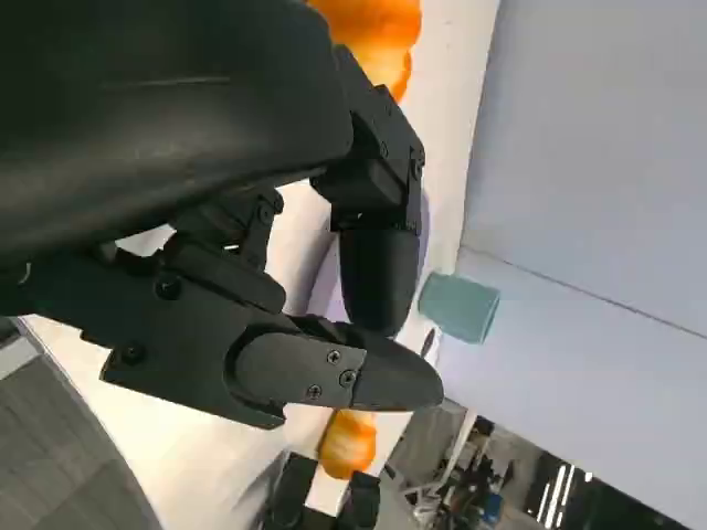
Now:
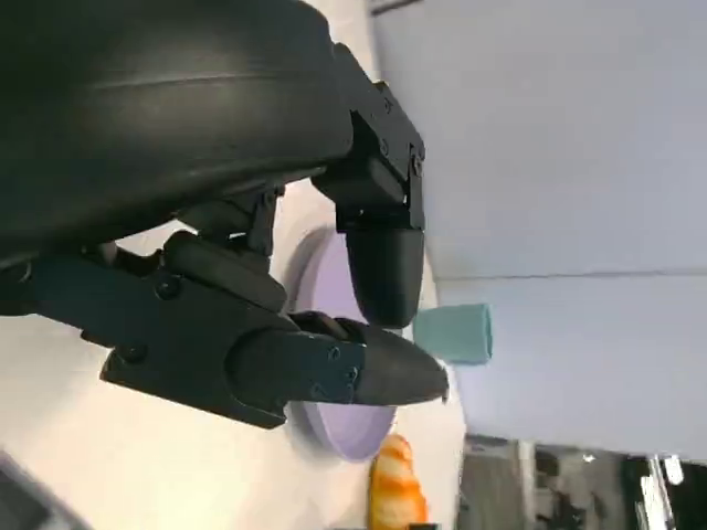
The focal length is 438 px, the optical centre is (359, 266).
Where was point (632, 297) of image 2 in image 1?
[638, 336]
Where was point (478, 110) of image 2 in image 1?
[579, 99]
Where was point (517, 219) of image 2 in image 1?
[565, 222]
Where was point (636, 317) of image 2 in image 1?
[632, 355]
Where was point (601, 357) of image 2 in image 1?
[581, 374]
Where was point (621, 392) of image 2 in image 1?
[583, 410]
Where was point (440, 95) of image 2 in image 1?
[547, 67]
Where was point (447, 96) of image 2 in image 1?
[554, 71]
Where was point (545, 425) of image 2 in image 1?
[501, 408]
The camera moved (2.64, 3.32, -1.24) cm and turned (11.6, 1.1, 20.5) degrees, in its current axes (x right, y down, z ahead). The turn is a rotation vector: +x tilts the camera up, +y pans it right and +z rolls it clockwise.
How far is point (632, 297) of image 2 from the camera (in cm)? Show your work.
Same point in image 1: (638, 336)
Lens distortion: small
Corrected for the turn = (638, 336) rotated by (-11.6, -1.1, -20.5) degrees = (657, 322)
Parallax in x = 657 - 632 = 25 px
Pixels from centre = 657 - 359 = 298 px
Depth = (focal length × move right - pixels from centre × move ahead) / parallax = (438 × 2.64 - 298 × (-1.24)) / 25 = (1156.32 - (-369.52)) / 25 = 1525.84 / 25 = 61.0 cm
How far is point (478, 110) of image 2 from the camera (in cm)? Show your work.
Same point in image 1: (579, 99)
Lens distortion: small
Corrected for the turn = (579, 99) rotated by (-11.6, -1.1, -20.5) degrees = (503, 135)
Parallax in x = 503 - 478 = 25 px
Pixels from centre = 503 - 359 = 144 px
Depth = (focal length × move right - pixels from centre × move ahead) / parallax = (438 × 2.64 - 144 × (-1.24)) / 25 = (1156.32 - (-178.56)) / 25 = 1334.88 / 25 = 53.4 cm
